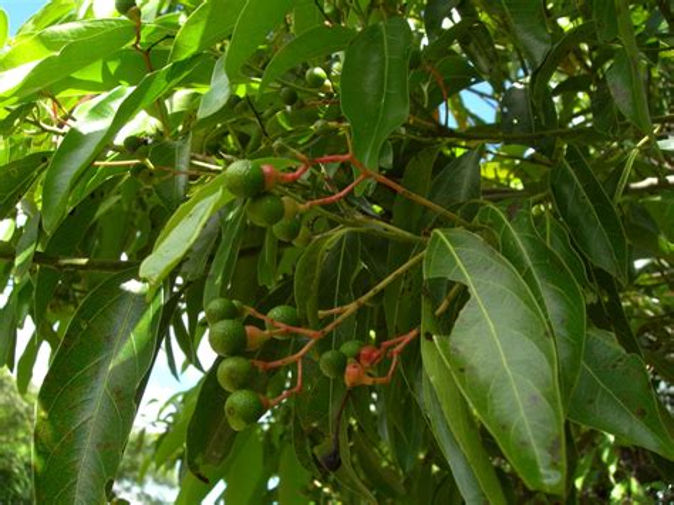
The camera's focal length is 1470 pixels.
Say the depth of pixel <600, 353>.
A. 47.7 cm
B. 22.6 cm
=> A
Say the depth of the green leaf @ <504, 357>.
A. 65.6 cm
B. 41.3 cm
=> B
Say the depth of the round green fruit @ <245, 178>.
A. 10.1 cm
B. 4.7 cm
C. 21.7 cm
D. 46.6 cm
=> D
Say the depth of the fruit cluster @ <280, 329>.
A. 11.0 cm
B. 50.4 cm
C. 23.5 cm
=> B
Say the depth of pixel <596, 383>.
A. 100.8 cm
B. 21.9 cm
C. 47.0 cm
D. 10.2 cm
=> C
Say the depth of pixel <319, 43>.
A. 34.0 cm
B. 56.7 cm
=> B
